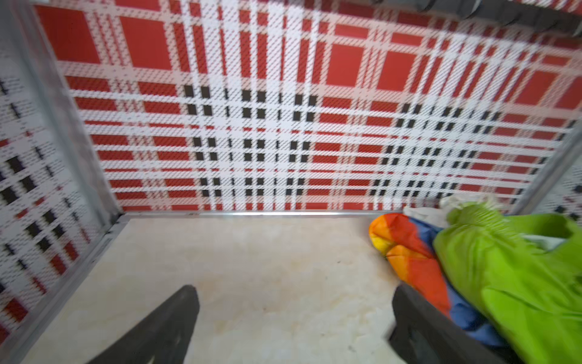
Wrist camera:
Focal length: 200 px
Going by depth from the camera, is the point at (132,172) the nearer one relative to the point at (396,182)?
yes
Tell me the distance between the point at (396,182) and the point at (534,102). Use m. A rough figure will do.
0.36
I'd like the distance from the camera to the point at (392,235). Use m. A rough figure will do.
0.44
